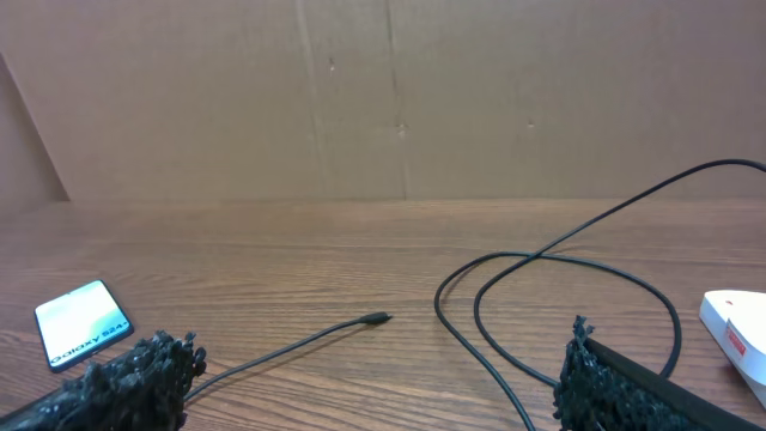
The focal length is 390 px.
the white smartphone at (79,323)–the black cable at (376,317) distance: 0.34 m.
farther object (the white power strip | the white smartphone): The white smartphone.
